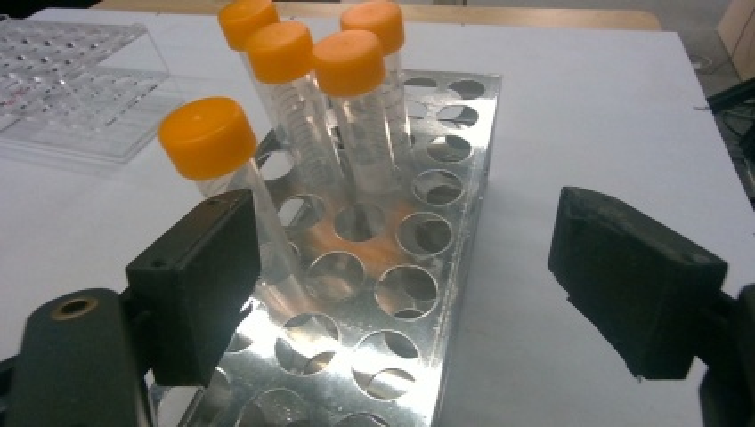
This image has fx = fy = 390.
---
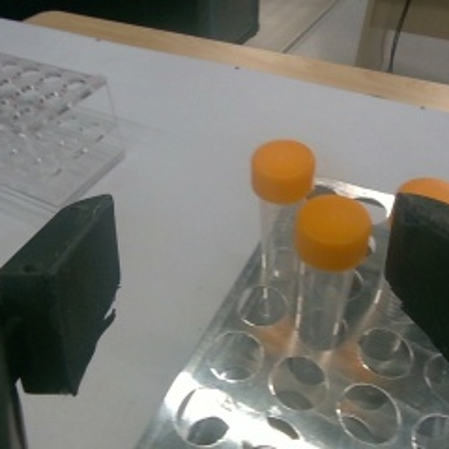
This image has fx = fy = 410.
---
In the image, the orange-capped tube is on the right.
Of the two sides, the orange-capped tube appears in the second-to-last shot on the left.
